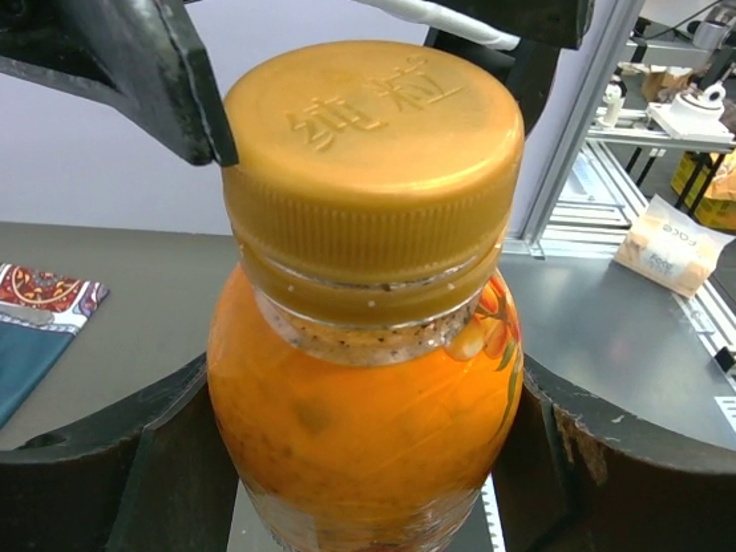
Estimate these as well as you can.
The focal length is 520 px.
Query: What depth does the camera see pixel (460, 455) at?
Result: 0.088 metres
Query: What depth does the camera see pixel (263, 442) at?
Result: 0.086 metres
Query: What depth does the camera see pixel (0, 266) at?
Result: 0.718 metres
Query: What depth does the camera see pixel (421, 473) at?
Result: 0.086 metres
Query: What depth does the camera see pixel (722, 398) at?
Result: 0.702 metres
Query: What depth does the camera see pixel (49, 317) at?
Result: 0.662 metres
